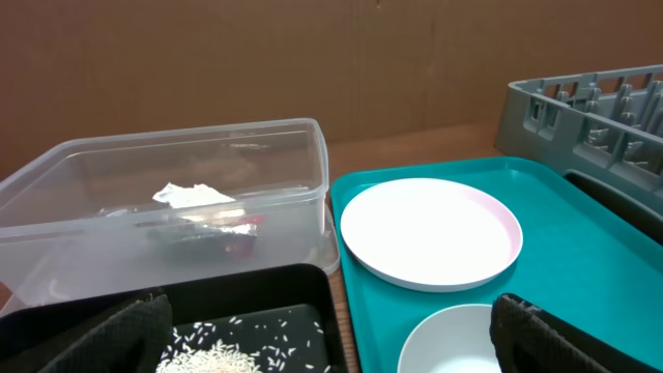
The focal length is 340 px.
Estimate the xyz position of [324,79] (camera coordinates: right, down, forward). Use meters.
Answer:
(-0.014, -0.185, 0.573)

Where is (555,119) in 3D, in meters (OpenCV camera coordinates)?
(0.297, -0.091, 0.445)

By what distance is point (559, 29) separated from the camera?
62.1cm

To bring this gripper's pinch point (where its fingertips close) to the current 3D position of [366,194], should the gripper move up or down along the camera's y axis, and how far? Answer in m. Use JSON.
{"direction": "up", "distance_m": 0.026}

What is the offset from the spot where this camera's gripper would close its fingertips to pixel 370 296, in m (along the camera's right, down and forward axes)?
(0.035, 0.066, 0.213)

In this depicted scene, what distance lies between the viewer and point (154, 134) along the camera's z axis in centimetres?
41.7

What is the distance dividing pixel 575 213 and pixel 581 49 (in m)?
0.448

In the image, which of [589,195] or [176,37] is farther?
[176,37]

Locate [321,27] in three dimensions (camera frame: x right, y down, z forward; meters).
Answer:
(-0.018, -0.254, 0.532)

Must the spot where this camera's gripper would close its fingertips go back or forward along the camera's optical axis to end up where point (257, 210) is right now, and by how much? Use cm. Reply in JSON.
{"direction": "forward", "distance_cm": 18.1}

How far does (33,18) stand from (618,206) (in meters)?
0.773

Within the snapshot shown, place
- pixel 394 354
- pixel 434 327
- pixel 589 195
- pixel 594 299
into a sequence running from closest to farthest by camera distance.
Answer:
1. pixel 434 327
2. pixel 394 354
3. pixel 594 299
4. pixel 589 195

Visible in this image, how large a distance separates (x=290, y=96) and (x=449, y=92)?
0.979 ft

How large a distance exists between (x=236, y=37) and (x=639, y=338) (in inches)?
22.73

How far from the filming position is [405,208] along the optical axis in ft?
1.348

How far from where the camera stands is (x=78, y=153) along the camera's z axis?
405 millimetres

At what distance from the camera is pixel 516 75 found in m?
0.647

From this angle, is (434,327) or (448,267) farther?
(448,267)

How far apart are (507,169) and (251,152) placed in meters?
0.364

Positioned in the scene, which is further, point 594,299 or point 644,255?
point 644,255

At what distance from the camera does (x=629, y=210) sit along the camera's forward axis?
0.356m

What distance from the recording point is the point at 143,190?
17.49 inches

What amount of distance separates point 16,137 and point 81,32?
0.211m

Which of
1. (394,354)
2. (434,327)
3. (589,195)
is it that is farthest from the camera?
(589,195)

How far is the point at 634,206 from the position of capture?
13.76 inches

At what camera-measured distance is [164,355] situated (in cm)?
26.8

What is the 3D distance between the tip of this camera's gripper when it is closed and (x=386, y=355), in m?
0.193
